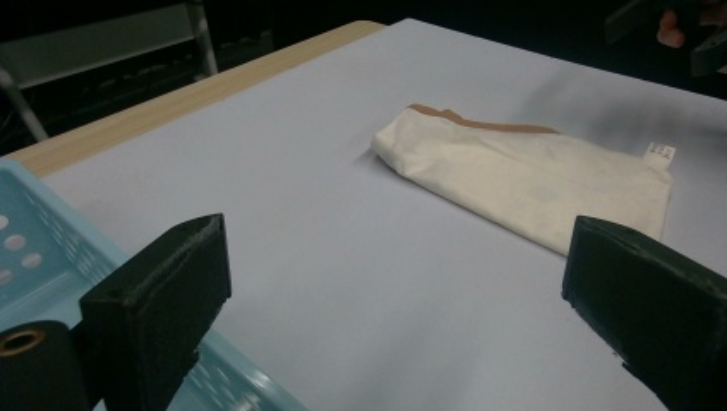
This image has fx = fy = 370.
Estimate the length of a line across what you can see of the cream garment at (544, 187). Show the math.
Real size: about 23.5 cm
Opposite edges: (376, 136), (663, 224)
Apparent size = sqrt((663 - 376)^2 + (224 - 136)^2) = 300 px
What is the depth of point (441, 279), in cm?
25.2
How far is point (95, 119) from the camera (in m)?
1.554
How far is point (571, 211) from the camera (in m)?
0.296
